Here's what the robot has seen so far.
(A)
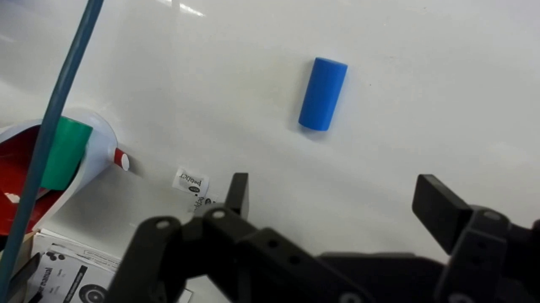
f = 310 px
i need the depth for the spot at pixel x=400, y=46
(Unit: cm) approximately 27.3 cm
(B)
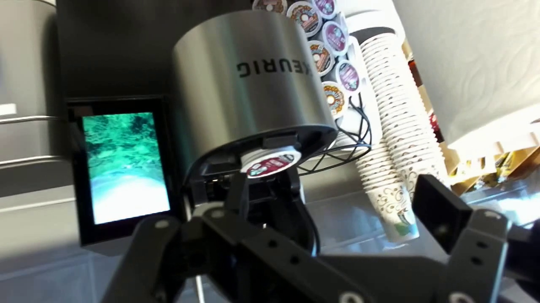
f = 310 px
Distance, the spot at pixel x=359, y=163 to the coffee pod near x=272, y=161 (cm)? approximately 47.4 cm
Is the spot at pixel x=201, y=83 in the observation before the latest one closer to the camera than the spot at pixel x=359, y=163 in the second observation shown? yes
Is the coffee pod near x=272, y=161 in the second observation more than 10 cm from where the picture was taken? yes
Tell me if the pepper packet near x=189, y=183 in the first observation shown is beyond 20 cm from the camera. yes
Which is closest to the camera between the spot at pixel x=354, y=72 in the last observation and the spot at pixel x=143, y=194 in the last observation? the spot at pixel x=143, y=194 in the last observation
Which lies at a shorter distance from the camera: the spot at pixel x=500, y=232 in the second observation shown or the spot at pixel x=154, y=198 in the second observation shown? the spot at pixel x=500, y=232 in the second observation shown
